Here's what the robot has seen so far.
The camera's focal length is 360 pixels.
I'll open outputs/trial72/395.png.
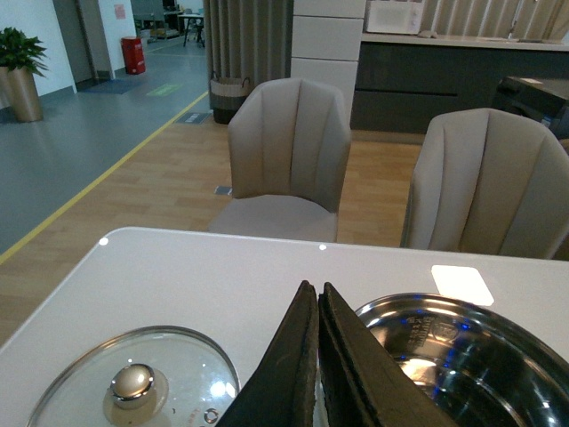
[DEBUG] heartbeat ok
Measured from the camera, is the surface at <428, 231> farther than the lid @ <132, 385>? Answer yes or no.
yes
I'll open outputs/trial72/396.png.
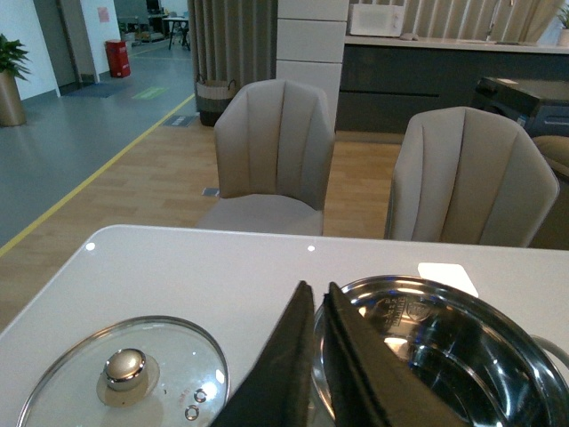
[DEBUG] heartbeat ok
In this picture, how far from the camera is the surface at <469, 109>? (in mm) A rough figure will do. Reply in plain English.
About 1118 millimetres.
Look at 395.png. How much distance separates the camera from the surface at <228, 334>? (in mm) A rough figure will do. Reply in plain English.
531 millimetres.
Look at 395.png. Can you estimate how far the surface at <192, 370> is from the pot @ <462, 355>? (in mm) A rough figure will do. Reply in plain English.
About 334 millimetres.
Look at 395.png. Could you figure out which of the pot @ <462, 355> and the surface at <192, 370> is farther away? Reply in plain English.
the surface at <192, 370>
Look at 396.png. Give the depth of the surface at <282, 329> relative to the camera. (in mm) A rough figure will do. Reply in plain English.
78 millimetres.
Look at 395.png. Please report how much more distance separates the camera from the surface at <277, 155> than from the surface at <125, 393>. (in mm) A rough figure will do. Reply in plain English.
by 1120 millimetres
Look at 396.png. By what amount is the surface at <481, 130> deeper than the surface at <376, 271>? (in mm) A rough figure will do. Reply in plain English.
422 millimetres farther.
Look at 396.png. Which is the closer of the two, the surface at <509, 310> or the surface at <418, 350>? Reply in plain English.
That's the surface at <418, 350>.
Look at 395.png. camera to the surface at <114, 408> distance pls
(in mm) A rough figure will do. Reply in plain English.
Roughly 379 millimetres from the viewpoint.
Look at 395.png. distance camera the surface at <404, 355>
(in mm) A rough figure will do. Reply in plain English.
It's roughly 404 millimetres from the lens.
